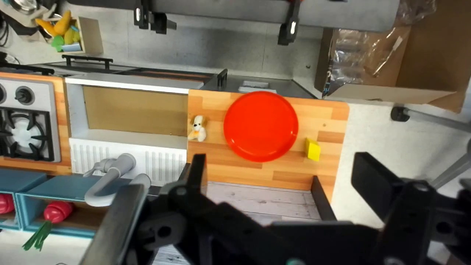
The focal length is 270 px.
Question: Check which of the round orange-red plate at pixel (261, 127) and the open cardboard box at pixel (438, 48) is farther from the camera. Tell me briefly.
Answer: The open cardboard box, I'd say.

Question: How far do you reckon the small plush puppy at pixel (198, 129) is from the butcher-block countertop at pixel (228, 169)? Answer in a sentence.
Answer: The distance is about 15.8cm.

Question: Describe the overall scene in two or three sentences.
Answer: A toy kitchen with a wood-patterned counter, a white sink basin, a grey faucet and a stove is seen from above. A round plate, a small animal figure and a little block rest on the counter, while blue shelves below hold toy items. Black robot parts fill the lower foreground, and a cardboard box sits at the upper right.

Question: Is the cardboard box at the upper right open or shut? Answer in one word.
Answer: Open

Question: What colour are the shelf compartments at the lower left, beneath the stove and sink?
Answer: Blue

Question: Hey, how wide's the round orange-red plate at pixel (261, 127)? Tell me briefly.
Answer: About 18.4cm, judging by the image.

